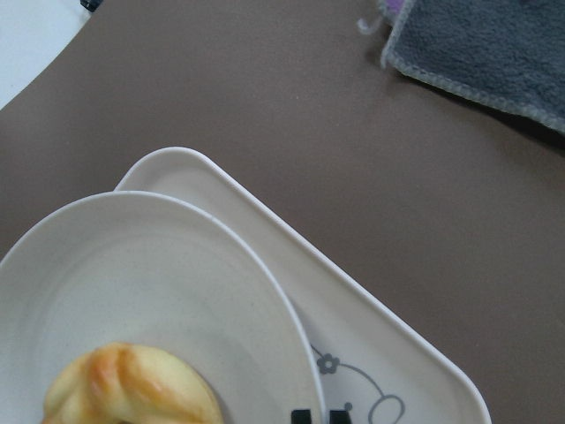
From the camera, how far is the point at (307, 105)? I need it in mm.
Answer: about 220 millimeters
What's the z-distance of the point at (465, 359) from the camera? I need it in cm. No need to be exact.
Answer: about 18 centimeters
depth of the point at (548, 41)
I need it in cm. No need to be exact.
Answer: about 19 centimeters
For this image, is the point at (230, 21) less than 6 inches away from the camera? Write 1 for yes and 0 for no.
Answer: 0
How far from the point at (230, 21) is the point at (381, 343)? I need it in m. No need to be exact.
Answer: about 0.20 meters
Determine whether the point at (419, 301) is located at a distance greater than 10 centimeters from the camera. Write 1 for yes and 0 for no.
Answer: 1
